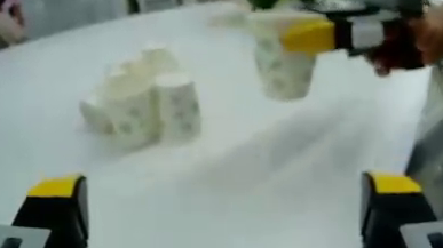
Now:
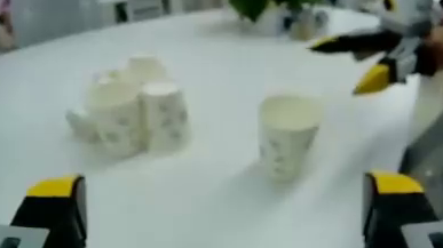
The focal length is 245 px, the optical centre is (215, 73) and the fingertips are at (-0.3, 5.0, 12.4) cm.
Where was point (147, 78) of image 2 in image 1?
[159, 69]
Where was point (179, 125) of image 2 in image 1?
[191, 116]
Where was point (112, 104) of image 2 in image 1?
[125, 96]
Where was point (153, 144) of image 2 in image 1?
[166, 135]
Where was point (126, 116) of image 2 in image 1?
[138, 107]
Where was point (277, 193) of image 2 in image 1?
[286, 185]
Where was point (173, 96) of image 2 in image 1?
[185, 87]
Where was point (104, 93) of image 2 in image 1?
[116, 84]
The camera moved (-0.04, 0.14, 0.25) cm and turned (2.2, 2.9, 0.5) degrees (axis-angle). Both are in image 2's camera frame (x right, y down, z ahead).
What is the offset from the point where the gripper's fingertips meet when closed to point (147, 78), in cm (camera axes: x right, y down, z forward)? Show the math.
Same point in image 1: (159, 69)
Lens distortion: small
Without the rotation = (159, 69) rotated by (-2.2, -2.9, -0.5) degrees = (146, 79)
Shift in x = 146 - 147 = -1 px, too small to triangulate
Estimated depth ≈ 33.6 cm
Right of the camera ≈ -9.6 cm
Down from the camera ≈ 0.6 cm
Offset = (right, down, depth) - fingertips = (-9.6, 0.6, 33.6) - (-0.3, 5.0, 12.4) = (-9.3, -4.4, 21.2) cm
Between the fingers? no
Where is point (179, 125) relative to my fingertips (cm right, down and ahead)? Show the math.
Same point in image 1: (191, 116)
Lens distortion: small
Without the rotation = (191, 116) rotated by (-2.2, -2.9, -0.5) degrees = (179, 126)
Shift in y = 126 - 125 = 1 px, too small to triangulate
Estimated depth ≈ 29.7 cm
Right of the camera ≈ -4.5 cm
Down from the camera ≈ 6.4 cm
Offset = (right, down, depth) - fingertips = (-4.5, 6.4, 29.7) - (-0.3, 5.0, 12.4) = (-4.2, 1.4, 17.3) cm
Between the fingers? no
